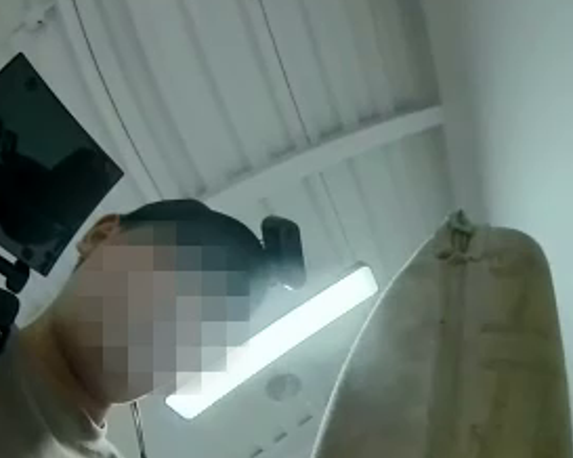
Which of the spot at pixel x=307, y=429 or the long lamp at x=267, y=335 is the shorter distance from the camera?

The long lamp at x=267, y=335, by the look of it.

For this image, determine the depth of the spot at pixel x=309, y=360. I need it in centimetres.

207.3 cm, roughly.

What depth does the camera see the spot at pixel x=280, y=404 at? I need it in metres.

It's 2.113 m away.

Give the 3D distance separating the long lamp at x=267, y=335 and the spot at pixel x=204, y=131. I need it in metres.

0.980 m or so.

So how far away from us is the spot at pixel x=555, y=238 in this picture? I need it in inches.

43.4 in or so.

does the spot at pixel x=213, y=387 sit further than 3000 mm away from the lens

Nope

